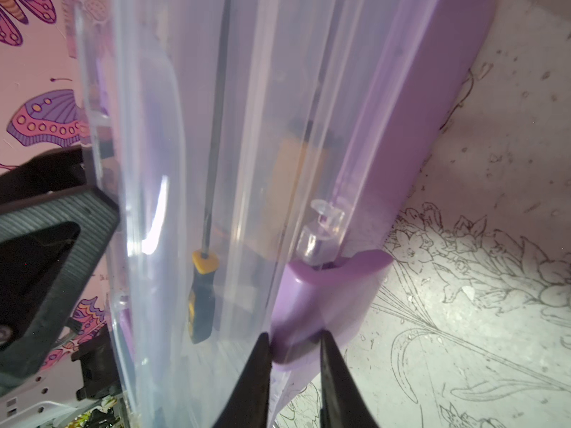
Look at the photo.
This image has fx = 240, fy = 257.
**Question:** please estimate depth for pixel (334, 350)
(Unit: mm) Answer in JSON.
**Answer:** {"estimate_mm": 83}

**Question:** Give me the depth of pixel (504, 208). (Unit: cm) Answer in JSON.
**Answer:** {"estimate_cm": 10.2}

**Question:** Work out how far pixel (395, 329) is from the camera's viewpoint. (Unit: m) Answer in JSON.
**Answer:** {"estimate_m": 0.149}

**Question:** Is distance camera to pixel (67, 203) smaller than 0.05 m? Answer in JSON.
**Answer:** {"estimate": false}

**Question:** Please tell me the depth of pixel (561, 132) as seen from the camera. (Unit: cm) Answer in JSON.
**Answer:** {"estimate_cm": 8.6}

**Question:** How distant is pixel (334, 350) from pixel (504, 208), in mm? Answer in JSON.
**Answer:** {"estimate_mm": 93}

